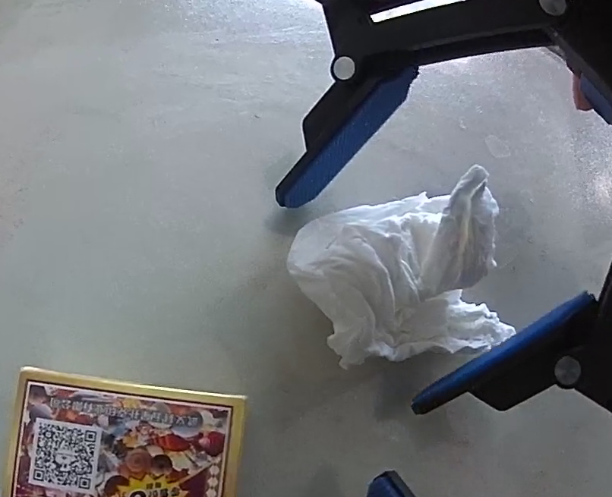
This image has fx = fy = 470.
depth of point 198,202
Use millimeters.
151 mm.

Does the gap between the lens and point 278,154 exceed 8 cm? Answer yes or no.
yes

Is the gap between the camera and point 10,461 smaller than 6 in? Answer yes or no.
yes

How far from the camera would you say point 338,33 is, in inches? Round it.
The depth is 5 in.

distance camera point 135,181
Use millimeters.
Maybe 148 mm.

